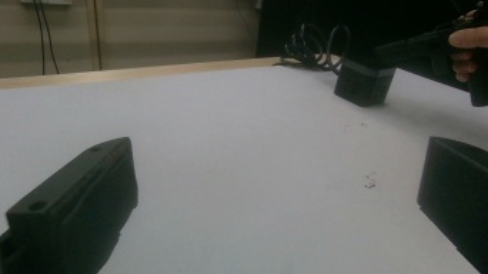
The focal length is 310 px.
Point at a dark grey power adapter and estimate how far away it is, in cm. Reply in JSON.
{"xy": [364, 83], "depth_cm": 42.6}
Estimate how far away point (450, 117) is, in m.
0.45
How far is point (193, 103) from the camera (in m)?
0.38
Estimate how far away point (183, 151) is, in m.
0.28
